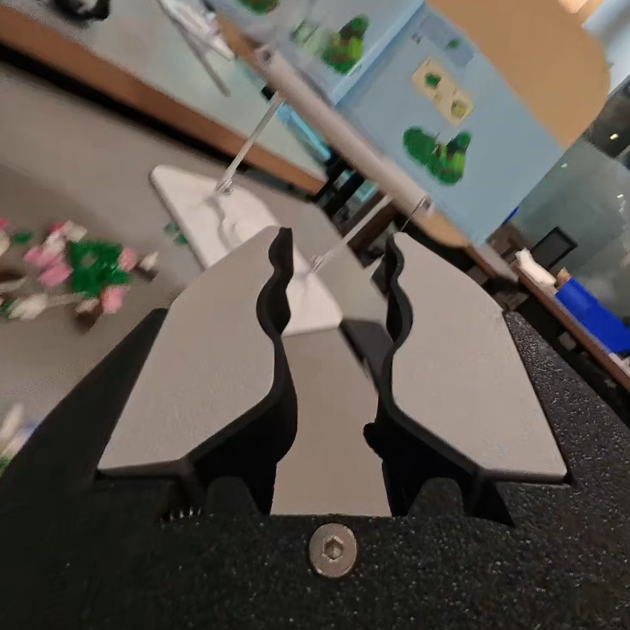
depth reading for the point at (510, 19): 33.2 cm.
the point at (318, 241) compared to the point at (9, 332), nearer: The point at (9, 332).
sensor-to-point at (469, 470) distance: 6.5 cm.
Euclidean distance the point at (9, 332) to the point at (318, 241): 43.7 cm.
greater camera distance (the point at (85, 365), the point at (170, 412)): The point at (85, 365).
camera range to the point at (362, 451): 35.1 cm.
